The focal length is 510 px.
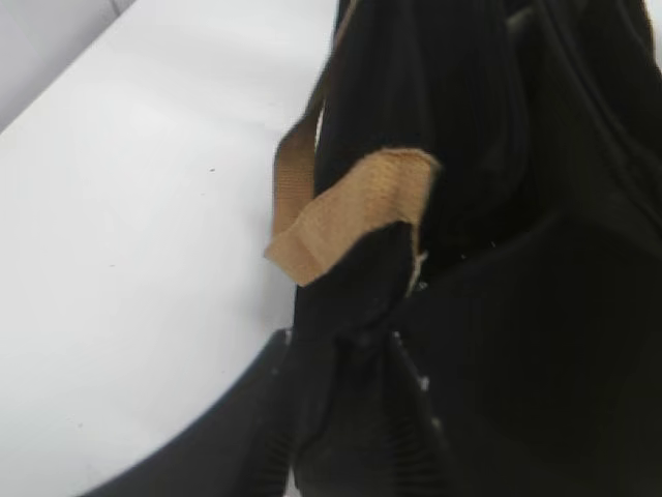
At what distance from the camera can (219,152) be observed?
36.7 centimetres

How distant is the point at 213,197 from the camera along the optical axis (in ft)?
1.125

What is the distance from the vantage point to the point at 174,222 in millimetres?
331

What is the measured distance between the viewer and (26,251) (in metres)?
0.317

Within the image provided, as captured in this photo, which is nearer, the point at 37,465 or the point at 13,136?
the point at 37,465

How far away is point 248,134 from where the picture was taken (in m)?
0.377

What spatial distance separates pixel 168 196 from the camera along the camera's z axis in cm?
34.4

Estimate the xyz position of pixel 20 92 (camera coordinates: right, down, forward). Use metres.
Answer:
(-0.250, -0.112, 0.413)

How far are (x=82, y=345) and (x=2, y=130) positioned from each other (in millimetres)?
221

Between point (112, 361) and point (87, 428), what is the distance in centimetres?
3.4

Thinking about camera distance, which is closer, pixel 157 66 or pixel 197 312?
pixel 197 312

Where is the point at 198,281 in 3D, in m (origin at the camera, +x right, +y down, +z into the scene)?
(-0.080, 0.030, 0.304)

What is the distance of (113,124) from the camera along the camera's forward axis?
0.385 m

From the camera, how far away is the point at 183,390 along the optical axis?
26.2cm

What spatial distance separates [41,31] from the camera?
43.0cm

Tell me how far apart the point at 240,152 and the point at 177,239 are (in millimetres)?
82

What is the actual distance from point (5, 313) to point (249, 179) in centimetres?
16.3

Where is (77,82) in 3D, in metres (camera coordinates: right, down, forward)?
(-0.205, -0.120, 0.413)

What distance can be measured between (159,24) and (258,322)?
0.310 meters

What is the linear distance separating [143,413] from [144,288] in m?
0.075
